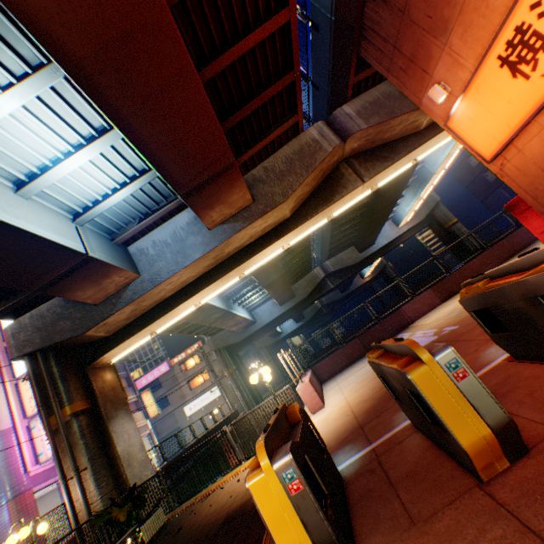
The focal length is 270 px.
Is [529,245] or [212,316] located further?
[212,316]

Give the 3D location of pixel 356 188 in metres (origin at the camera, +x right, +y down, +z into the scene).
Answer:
(3.70, -3.66, 11.91)

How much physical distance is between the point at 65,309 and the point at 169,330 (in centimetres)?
1258

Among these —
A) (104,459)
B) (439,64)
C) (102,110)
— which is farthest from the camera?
(104,459)

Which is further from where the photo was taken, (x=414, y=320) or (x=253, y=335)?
(x=253, y=335)

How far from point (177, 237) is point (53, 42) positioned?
7.11 metres

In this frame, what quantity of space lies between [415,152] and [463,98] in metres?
5.77

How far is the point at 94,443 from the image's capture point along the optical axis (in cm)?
1037

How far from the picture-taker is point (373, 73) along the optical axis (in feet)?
35.6

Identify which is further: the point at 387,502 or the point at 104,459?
the point at 104,459

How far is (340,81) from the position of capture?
11.0 metres

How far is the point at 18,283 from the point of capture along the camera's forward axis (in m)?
7.85

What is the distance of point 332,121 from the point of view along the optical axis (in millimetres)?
11492

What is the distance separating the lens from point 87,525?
9.38m

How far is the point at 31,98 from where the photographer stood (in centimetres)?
566

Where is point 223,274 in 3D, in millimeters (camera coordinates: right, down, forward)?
(-2088, 129, 11828)

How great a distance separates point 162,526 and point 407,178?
2186 centimetres

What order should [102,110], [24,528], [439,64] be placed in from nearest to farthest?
[102,110] < [439,64] < [24,528]

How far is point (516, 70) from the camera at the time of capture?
5504mm

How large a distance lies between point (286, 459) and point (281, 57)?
10.5m

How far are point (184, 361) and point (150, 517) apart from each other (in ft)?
132

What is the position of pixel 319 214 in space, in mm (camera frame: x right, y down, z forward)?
(2080, -2530, 11992)

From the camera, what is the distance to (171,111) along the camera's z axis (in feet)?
20.4
